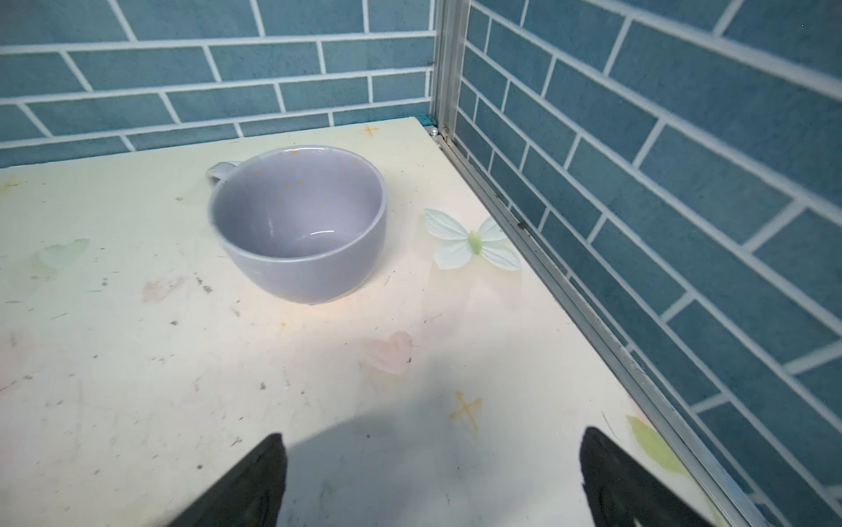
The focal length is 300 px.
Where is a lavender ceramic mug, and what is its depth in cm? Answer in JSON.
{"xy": [301, 229], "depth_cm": 26.7}
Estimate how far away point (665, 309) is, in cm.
24.7
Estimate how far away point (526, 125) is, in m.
0.339
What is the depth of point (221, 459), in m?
0.177
